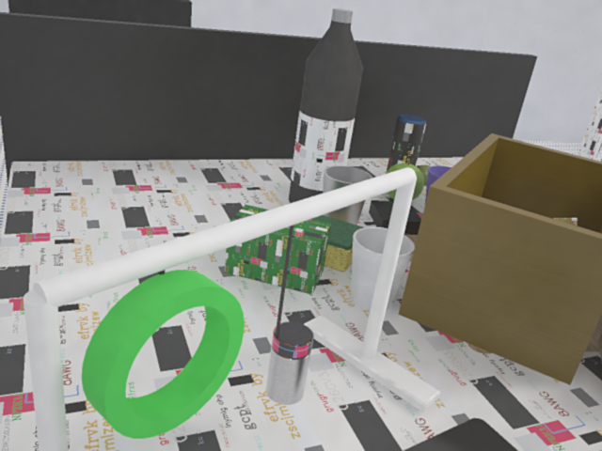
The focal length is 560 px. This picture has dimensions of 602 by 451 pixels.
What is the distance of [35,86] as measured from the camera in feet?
3.008

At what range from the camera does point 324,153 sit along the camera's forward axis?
0.883 meters

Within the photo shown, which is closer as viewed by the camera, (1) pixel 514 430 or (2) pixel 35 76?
(1) pixel 514 430

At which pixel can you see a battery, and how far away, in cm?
(289, 363), 44.8 cm

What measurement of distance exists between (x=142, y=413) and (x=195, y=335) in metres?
0.266

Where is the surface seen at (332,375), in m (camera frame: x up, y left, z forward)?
(-0.153, -0.032, 0.575)

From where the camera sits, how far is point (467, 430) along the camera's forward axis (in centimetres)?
51.8

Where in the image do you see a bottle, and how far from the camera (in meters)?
[326, 107], 0.851 meters

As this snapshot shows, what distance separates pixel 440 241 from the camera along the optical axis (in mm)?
630

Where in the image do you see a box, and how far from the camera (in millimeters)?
[271,254], 695 millimeters

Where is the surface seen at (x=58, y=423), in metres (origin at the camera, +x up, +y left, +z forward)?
(-0.108, 0.132, 0.307)

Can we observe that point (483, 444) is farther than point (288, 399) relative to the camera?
Yes

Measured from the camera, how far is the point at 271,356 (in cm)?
45.9

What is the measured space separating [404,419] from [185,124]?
697 mm

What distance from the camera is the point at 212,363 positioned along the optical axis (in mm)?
373

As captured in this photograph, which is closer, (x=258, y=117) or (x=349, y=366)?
(x=349, y=366)

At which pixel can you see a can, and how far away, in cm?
[406, 140], 102.5 cm

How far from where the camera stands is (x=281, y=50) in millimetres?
1038

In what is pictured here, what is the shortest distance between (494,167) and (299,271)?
36.7cm

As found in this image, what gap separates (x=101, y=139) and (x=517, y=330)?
2.450 ft

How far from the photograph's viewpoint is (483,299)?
62.7 cm
